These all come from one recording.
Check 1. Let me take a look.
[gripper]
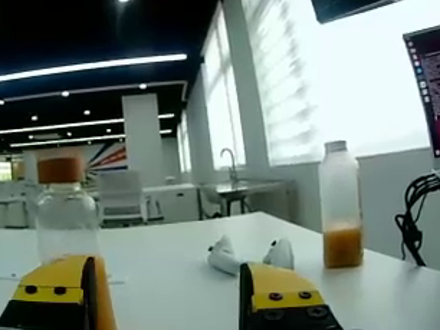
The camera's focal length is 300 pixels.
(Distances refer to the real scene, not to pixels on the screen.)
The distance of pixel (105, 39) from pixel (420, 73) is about 4.08 metres.
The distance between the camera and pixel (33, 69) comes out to 3.72 metres.
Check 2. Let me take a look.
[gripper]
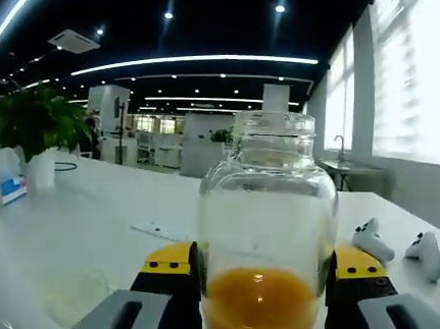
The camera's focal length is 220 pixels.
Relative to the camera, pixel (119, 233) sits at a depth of 0.38 metres.
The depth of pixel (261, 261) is 0.08 metres.
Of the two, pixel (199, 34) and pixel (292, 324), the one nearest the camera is pixel (292, 324).
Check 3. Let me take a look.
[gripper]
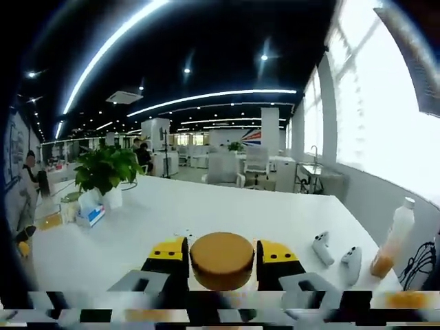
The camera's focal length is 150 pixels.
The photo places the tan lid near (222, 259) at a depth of 0.08 metres.
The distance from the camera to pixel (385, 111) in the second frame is 1.46 metres.
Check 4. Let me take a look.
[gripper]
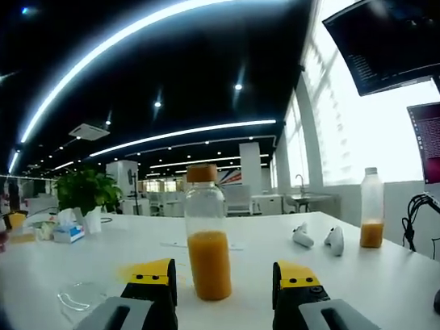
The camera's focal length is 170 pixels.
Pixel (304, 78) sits 2.11 metres from the camera.
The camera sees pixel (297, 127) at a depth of 3.05 metres.
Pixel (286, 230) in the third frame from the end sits 0.07 metres from the camera.
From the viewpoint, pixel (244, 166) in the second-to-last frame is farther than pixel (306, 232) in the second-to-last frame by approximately 2.47 metres.
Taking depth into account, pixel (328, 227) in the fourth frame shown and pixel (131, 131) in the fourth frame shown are 4.83 metres apart.
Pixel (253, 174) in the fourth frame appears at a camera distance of 4.65 metres.
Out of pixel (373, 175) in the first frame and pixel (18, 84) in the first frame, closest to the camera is pixel (373, 175) in the first frame.
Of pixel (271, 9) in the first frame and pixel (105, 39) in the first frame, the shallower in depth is pixel (271, 9) in the first frame.
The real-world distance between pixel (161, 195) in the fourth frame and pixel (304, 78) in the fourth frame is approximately 4.53 metres.
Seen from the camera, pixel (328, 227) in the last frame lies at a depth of 0.56 metres.
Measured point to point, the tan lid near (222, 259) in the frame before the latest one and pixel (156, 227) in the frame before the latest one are 0.49 metres apart.
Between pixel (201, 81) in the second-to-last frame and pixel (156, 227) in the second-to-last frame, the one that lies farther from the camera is pixel (201, 81) in the second-to-last frame.
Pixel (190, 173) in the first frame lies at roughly 4.99 metres from the camera.
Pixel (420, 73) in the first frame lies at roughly 0.44 metres from the camera.
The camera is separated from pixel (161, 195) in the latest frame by 4.72 metres.
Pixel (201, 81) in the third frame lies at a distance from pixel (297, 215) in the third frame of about 3.87 metres.
